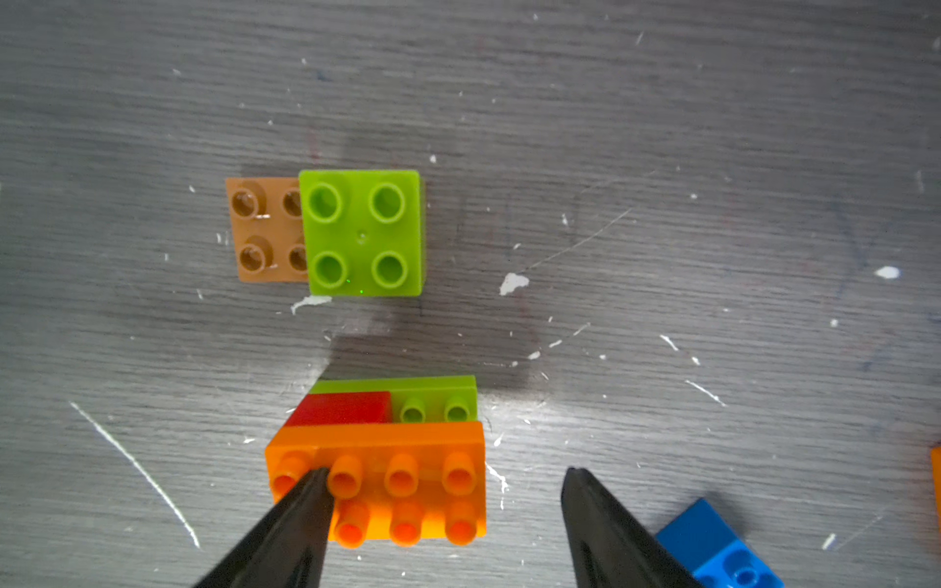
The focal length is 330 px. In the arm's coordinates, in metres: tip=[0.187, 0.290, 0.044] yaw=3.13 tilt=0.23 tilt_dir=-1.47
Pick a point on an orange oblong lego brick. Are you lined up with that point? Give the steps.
Orange oblong lego brick: at (407, 486)
Where the gripper would land: (460, 483)
Error right in the picture: about -0.015 m
Error up in the picture: about 0.003 m
Picture right, in the arm's axes = (cos(yaw), sin(yaw)) = (cos(3.13), sin(3.13)) = (-1.000, 0.012)
Picture up, in the arm's axes = (-sin(yaw), cos(yaw)) = (-0.012, -1.000)
Move = error right * picture right + error up * picture up = -0.015 * (-1.000, 0.012) + 0.003 * (-0.012, -1.000) = (0.015, -0.003) m
Target = tip + move = (0.187, 0.290) + (0.015, -0.003) = (0.202, 0.287) m
Length of the move = sqrt(0.015^2 + (-0.003)^2) = 0.015 m
Lined up (within 0.02 m)? 0.015 < 0.02, so yes
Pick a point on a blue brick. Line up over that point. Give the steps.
Blue brick: at (704, 544)
Where the gripper would land: (460, 483)
Error right in the picture: about 0.096 m
Error up in the picture: about -0.048 m
Picture right, in the arm's axes = (cos(yaw), sin(yaw)) = (cos(3.13), sin(3.13)) = (-1.000, 0.012)
Picture up, in the arm's axes = (-sin(yaw), cos(yaw)) = (-0.012, -1.000)
Move = error right * picture right + error up * picture up = 0.096 * (-1.000, 0.012) + (-0.048) * (-0.012, -1.000) = (-0.095, 0.049) m
Target = tip + move = (0.187, 0.290) + (-0.095, 0.049) = (0.092, 0.339) m
Length of the move = sqrt((-0.095)^2 + 0.049^2) = 0.107 m
Lined up to begin with (within 0.02 m)? 0.107 >= 0.02, so no
